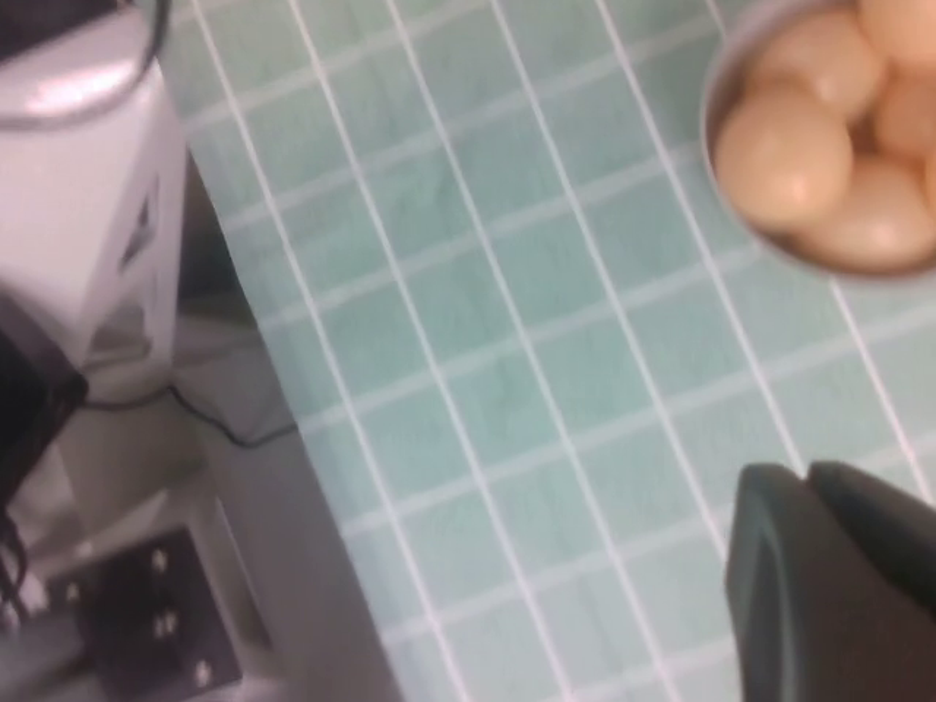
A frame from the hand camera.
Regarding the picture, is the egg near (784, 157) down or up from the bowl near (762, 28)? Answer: down
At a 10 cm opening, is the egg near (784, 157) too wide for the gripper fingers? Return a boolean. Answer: false
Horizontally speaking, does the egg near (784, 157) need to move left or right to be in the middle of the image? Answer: left
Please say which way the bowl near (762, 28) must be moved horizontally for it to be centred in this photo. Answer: left
